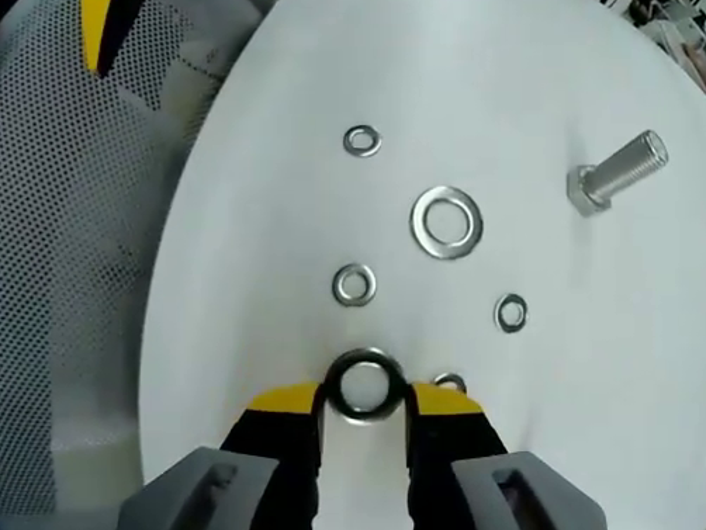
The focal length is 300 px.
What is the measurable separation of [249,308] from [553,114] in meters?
0.225

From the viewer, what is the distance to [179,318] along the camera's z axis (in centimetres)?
13.6

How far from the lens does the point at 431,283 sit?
136 mm

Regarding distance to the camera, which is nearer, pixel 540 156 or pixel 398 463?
pixel 398 463

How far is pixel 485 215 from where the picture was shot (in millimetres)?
140

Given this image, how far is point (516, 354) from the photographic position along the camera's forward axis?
0.129 meters

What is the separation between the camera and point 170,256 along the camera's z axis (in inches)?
5.57

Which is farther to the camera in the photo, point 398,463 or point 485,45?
point 485,45

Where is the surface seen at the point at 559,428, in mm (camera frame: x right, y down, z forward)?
(116, 94, 120)

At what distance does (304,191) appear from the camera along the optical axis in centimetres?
14.5

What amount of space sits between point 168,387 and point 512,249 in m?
0.197

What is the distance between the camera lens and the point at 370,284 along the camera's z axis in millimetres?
136

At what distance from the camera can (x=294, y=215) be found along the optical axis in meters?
0.143

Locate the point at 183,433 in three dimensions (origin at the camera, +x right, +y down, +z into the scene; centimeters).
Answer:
(-9.3, 9.4, 12.5)

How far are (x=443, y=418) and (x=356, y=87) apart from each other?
17.2 cm

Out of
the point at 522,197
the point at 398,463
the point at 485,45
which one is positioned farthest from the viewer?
the point at 485,45

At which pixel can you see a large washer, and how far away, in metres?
(421,225), 0.140 metres
